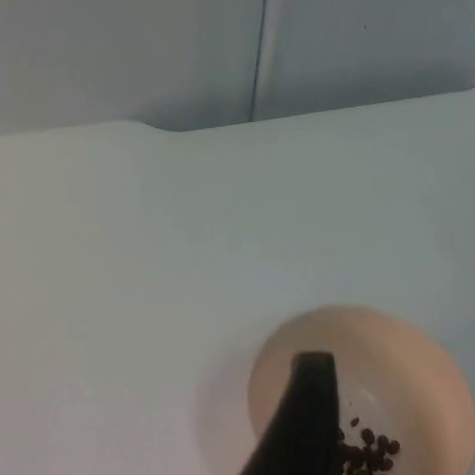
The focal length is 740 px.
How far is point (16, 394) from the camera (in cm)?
50.7
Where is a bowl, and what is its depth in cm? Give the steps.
Position in the image: (401, 383)
Endpoints: (354, 444), (390, 317)
Size in pixels = √((390 - 354)² + (444 - 317)²) = 132 px
True size ≈ 9.1 cm
Distance from the camera = focal length · true size / size in pixels = 740 · 9.1 / 132 = 51.0 cm
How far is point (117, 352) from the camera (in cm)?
54.0
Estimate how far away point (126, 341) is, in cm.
54.7
